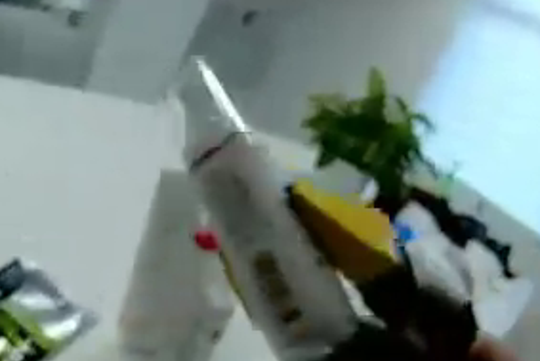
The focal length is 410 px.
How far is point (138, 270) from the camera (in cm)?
33.1
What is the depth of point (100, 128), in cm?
86.9
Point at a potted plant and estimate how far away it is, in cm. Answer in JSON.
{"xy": [371, 130], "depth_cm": 103.5}
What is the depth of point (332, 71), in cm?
269.9
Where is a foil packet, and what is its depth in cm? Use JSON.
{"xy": [6, 321], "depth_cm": 31.2}
